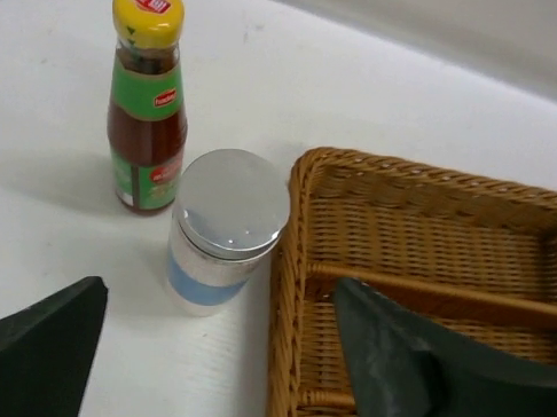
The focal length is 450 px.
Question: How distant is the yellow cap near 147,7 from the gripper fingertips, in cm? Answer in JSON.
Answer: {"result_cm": 13.8}

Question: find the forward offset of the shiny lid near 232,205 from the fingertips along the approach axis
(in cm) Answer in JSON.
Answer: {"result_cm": 7.2}

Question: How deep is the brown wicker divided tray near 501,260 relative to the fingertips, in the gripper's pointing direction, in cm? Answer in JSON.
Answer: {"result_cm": 16.2}

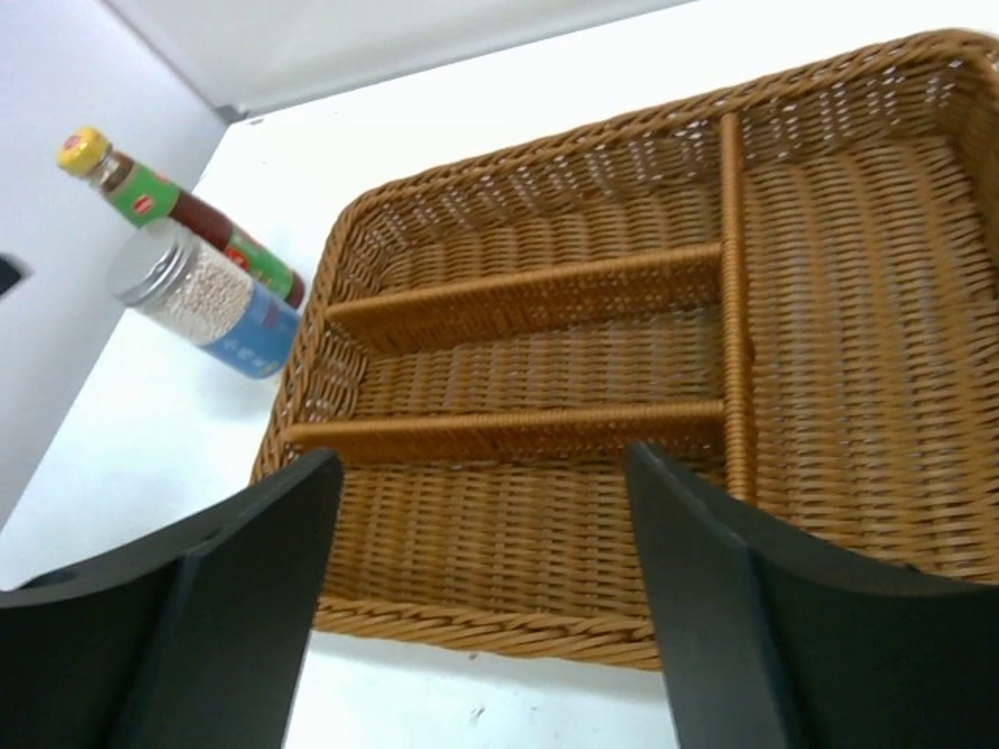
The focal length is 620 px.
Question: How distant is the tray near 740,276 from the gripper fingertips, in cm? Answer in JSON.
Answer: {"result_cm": 18.4}

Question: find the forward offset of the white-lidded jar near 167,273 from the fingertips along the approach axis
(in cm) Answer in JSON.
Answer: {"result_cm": 19.7}

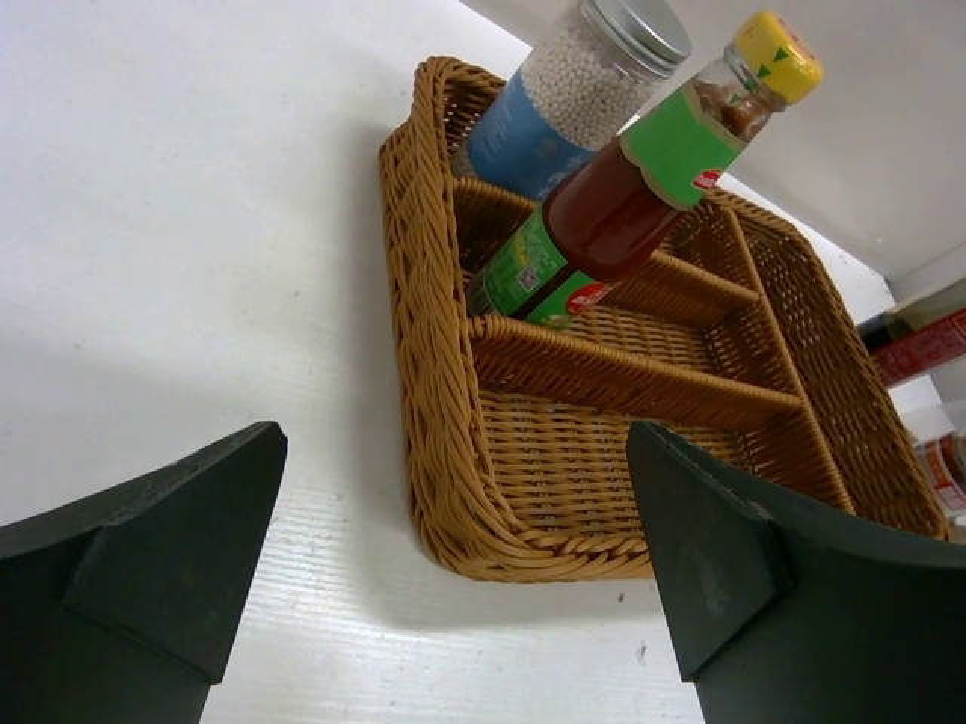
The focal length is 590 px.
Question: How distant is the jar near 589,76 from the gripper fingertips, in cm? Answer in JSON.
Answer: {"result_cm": 19.9}

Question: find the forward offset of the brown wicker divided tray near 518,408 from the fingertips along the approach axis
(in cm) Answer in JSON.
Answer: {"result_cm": 10.1}

